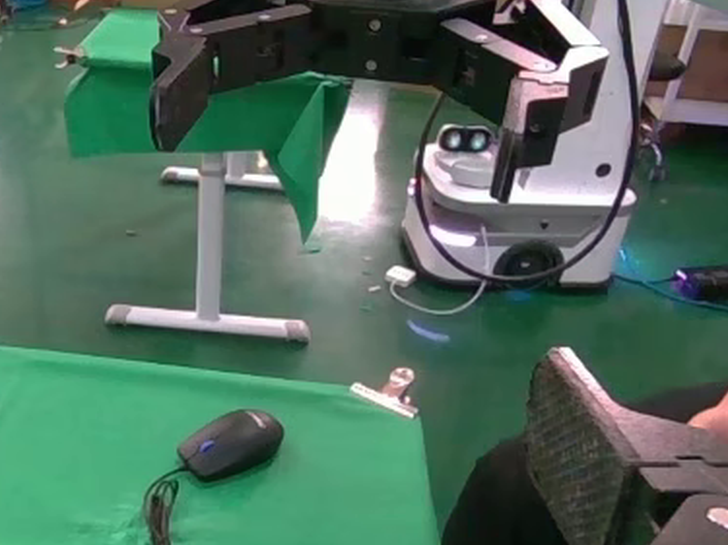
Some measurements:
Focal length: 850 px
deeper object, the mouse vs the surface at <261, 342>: the surface at <261, 342>
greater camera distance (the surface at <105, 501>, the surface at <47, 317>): the surface at <47, 317>
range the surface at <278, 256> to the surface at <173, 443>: 7 ft
